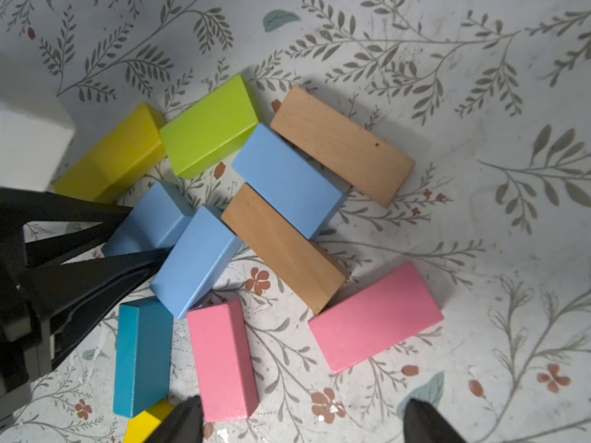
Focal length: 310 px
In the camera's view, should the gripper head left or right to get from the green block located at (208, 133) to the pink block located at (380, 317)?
Right
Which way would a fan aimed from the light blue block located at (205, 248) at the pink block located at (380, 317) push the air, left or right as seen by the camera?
Right
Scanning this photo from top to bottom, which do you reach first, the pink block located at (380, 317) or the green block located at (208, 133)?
The green block
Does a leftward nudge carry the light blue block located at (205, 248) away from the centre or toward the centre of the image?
Away from the centre
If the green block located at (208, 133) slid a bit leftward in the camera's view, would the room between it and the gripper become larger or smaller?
Larger
